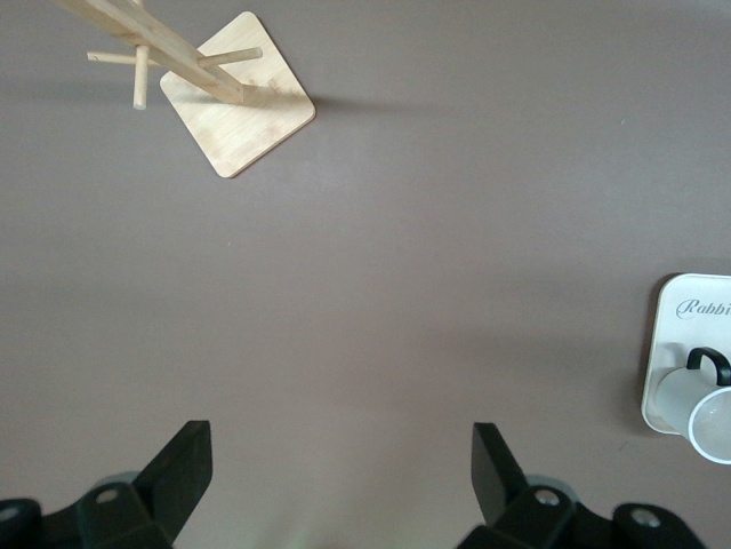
### Along the viewing direction, how far away is the spot at pixel (705, 422)? Answer in a sentence.
The spot at pixel (705, 422) appears at a camera distance of 59.5 centimeters.

### Compute the depth of the spot at pixel (344, 407) in camera coordinates. Answer in a sentence.
The range from the camera to the spot at pixel (344, 407) is 64.9 centimeters.

### For my depth test, please say which of the spot at pixel (129, 20) and the spot at pixel (417, 286) is the farther object. Answer in a sentence.
Comparing the spot at pixel (417, 286) and the spot at pixel (129, 20), the more distant object is the spot at pixel (417, 286).

### What's the depth of the spot at pixel (165, 321) in this frame? Answer in a sentence.
From the lens, the spot at pixel (165, 321) is about 65.6 centimeters away.

### What depth does the camera see the spot at pixel (548, 286) at? Answer in a sentence.
The spot at pixel (548, 286) lies at roughly 59.6 centimeters from the camera.

### does the spot at pixel (177, 240) sit further than 100 centimeters away from the lens
no

